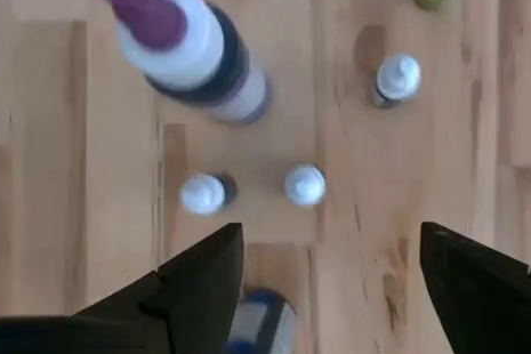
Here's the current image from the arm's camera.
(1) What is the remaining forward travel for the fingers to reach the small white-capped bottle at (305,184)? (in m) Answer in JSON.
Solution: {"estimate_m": 0.054}
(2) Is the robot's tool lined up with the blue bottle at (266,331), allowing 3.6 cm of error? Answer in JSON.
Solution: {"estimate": false}
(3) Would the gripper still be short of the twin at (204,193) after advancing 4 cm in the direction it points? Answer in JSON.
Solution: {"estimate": true}
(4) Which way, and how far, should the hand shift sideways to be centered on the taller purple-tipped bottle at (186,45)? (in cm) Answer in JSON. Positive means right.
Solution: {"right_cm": -4.2}
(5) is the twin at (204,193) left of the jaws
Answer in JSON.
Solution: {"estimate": true}
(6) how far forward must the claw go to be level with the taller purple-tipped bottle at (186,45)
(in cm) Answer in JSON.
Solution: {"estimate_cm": 1.1}
